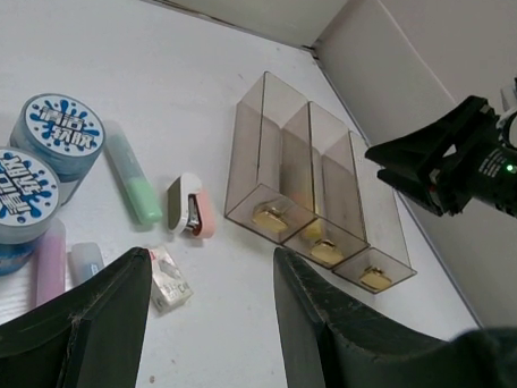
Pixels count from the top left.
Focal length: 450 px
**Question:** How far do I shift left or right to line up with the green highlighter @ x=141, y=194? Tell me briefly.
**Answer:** Close to 7.4 cm left.

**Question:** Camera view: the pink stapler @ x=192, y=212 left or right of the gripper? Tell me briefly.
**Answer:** Left, no doubt.

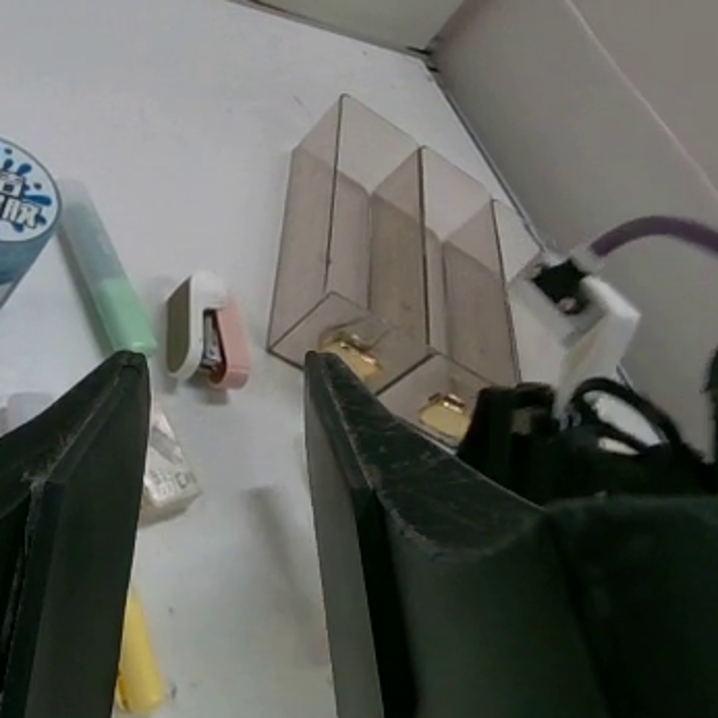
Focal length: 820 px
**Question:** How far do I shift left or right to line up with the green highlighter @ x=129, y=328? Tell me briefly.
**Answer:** Close to 5.9 cm left.

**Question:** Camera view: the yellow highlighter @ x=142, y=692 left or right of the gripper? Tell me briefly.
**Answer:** Left, no doubt.

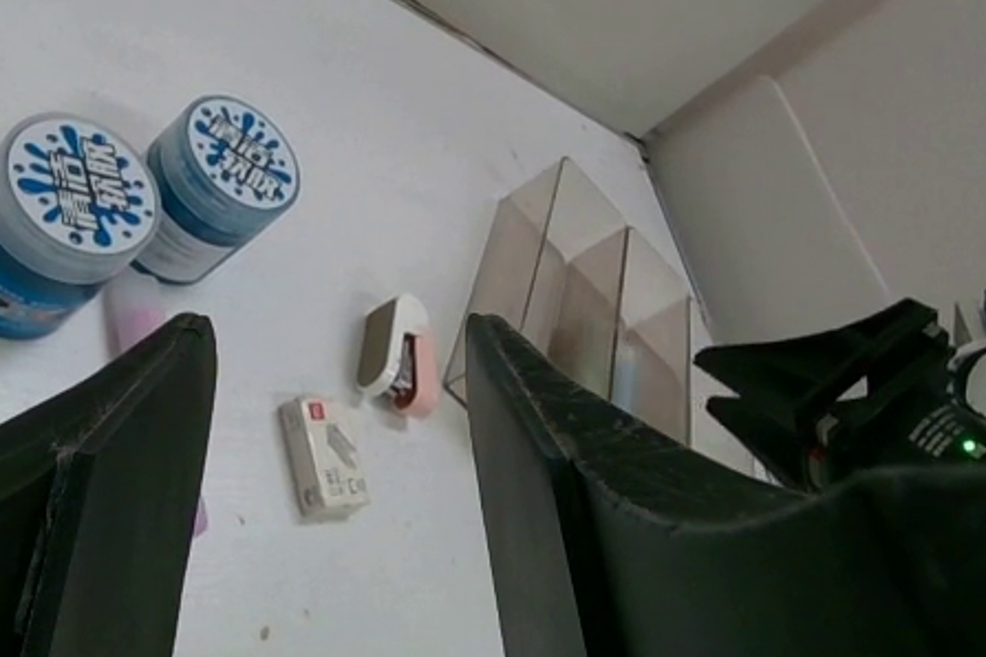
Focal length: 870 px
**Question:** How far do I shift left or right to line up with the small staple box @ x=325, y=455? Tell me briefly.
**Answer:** Close to 1.5 cm left.

